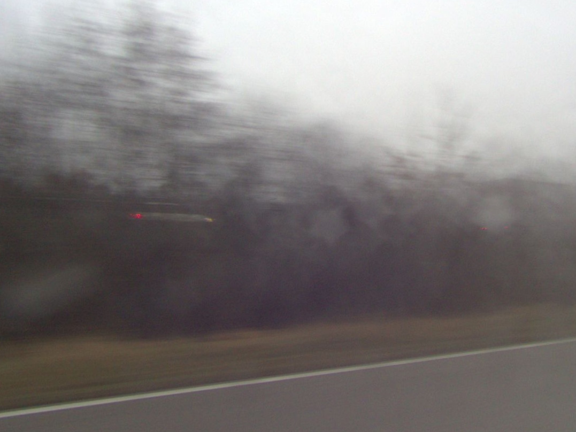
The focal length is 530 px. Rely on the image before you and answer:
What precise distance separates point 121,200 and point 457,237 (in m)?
7.83

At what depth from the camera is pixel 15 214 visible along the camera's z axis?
1115 centimetres

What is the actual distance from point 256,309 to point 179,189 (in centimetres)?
278

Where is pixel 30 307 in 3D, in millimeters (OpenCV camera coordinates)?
(-4264, 1467, 9116)

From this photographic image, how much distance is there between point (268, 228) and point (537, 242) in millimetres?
8510

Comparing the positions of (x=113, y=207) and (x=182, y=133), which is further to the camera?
(x=182, y=133)

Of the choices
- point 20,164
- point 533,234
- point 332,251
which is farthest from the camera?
point 533,234

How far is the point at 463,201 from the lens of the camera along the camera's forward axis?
14.2 m

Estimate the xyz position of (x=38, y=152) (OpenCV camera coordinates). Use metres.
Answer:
(-4.13, -1.01, 9.22)

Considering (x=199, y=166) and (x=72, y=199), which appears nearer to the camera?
(x=72, y=199)

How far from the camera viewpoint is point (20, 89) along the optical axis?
1082cm

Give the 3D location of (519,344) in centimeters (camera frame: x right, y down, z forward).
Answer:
(337, 180, 736)

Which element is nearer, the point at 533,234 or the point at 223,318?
the point at 223,318

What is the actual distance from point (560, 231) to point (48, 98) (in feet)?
44.5

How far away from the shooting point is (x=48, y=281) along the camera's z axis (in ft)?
30.6

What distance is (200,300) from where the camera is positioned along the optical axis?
31.9ft

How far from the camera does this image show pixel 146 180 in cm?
1115

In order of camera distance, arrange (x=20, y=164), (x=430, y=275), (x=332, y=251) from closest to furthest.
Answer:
(x=20, y=164) < (x=332, y=251) < (x=430, y=275)

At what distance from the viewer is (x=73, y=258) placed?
9.14 meters

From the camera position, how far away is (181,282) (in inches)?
393

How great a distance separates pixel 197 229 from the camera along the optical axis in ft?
33.6

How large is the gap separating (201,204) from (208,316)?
201cm

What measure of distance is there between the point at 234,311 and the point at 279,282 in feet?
4.56
